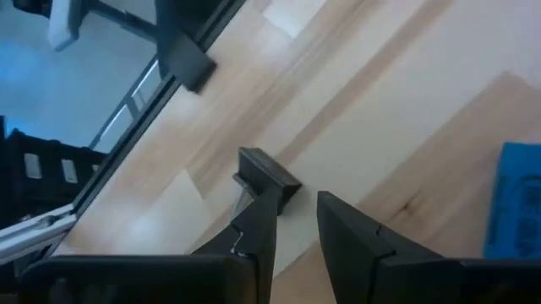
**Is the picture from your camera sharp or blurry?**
The picture is rather soft and blurry, with little fine detail.

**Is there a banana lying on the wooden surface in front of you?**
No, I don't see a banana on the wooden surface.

**I want the one farther from the camera, the surface at (25, 195) or the surface at (52, 112).**
the surface at (52, 112)

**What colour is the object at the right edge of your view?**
Bright blue

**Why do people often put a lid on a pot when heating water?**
A lid keeps the heat in, so the water boils sooner.

**camera to the surface at (476, 210) distance pls**
9.4cm

**In this image, which is closer: the spot @ (266, 179) or the surface at (252, 124)?**
the spot @ (266, 179)

